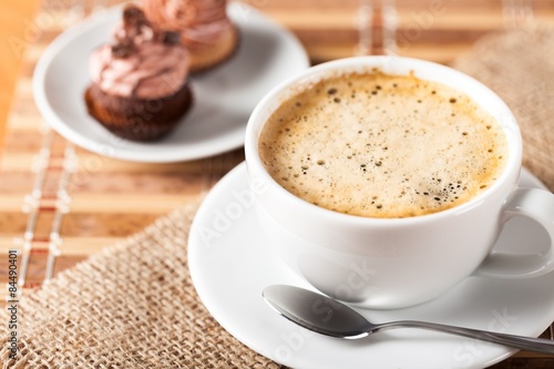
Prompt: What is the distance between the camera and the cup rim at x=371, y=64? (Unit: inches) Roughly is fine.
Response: I'd say 17 in.

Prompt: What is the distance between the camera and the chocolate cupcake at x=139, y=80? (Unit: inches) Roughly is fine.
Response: I'd say 20 in.

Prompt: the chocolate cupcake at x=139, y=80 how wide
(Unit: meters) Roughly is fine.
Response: I'd put it at 0.04 m.

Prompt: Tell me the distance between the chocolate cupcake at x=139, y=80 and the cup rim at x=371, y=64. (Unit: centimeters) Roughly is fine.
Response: The distance is about 13 cm.

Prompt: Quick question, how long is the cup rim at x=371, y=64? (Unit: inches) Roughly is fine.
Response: I make the cup rim at x=371, y=64 about 4 in.

